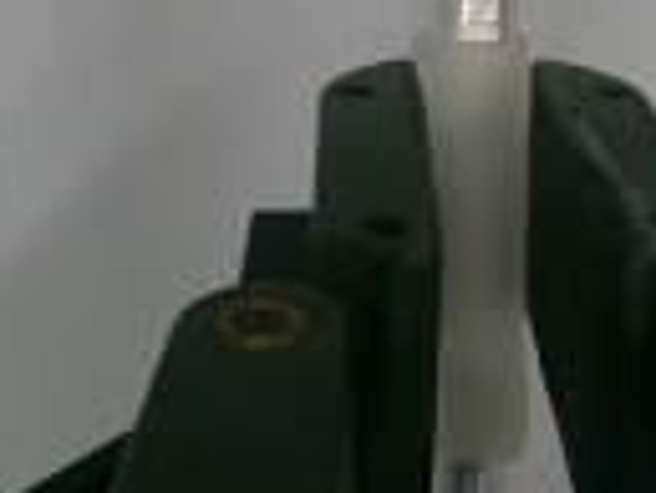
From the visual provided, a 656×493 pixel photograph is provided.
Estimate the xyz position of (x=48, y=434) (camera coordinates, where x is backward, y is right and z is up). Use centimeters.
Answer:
(-15.5, -3.8, -2.5)

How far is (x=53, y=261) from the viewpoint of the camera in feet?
0.519

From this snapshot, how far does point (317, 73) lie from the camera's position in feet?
0.539

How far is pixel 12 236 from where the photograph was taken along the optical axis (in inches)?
6.22

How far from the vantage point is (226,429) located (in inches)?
2.53

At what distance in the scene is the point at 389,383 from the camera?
0.258 feet

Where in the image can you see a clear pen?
[475, 48]

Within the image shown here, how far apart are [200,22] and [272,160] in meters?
0.023

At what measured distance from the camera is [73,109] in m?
0.161

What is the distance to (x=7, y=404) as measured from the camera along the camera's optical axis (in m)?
0.155

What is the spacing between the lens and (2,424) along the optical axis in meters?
0.155

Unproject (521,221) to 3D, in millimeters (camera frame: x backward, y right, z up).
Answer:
(-98, 17, 2)
